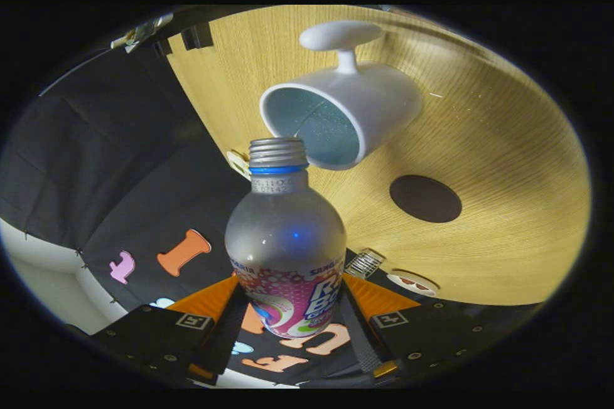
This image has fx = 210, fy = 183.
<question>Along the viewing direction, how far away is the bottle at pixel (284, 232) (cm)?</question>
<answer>8.6 centimetres or so.</answer>
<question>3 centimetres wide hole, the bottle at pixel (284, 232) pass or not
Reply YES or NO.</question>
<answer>NO</answer>
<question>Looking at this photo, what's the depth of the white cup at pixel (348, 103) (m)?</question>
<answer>Around 0.068 metres.</answer>
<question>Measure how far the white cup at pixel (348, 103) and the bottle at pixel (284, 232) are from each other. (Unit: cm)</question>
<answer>About 6.6 centimetres, straight-line.</answer>
